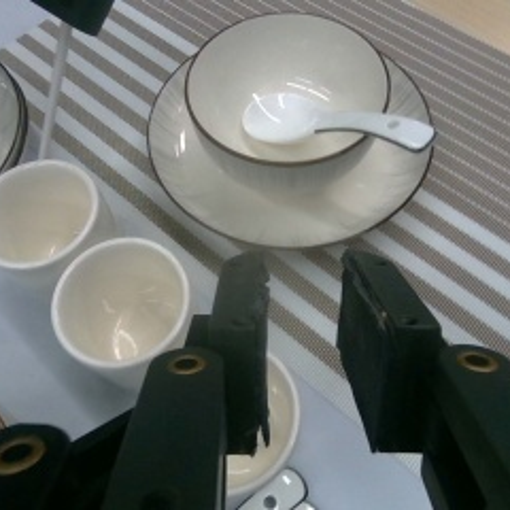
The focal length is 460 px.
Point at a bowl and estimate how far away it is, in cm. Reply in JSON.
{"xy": [296, 54], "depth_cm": 29.6}
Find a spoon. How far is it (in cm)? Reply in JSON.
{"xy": [285, 117], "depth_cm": 29.1}
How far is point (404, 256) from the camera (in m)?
0.289
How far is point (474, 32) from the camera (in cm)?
37.7
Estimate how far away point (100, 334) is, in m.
0.243
